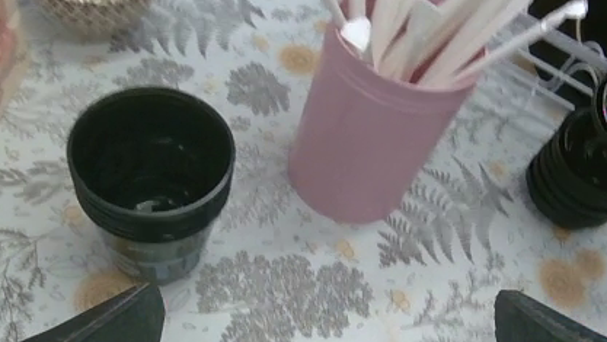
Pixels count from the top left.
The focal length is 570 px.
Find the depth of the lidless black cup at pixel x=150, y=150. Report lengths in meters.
about 0.361 meters
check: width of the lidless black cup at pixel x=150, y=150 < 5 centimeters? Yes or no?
no
